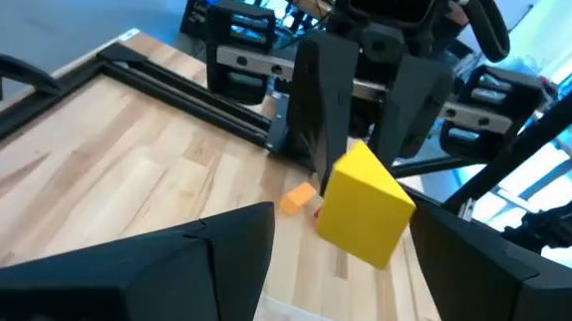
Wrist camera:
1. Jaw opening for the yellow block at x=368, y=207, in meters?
Around 0.029 m.
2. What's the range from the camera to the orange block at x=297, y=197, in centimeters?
Around 53.1 cm.
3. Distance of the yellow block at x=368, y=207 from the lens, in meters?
Around 0.108 m.
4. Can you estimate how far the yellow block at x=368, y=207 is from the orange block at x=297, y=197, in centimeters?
Around 42.8 cm.
